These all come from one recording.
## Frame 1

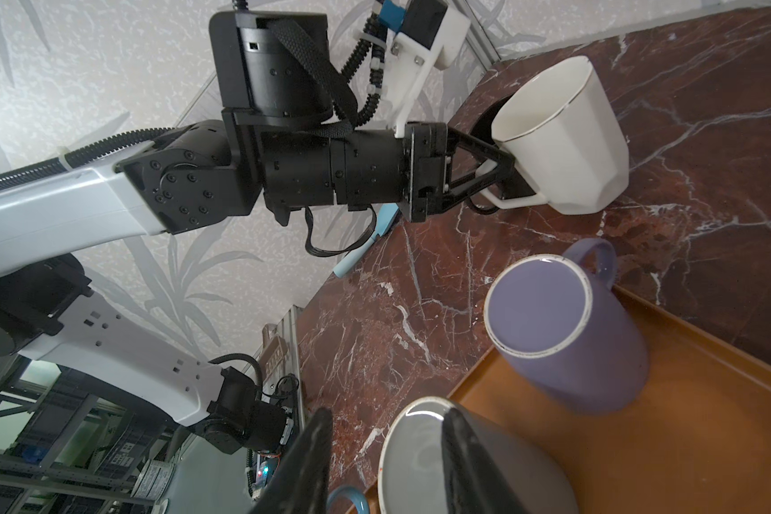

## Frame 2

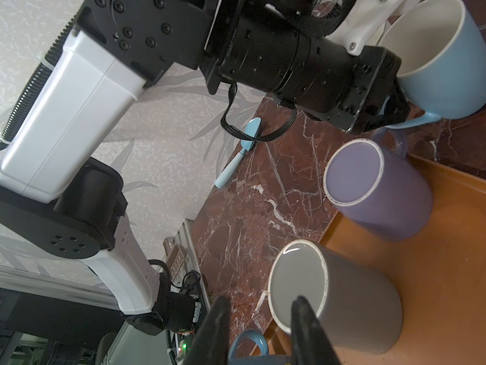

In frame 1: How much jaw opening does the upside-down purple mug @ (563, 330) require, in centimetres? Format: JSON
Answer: {"result_cm": 8.4}
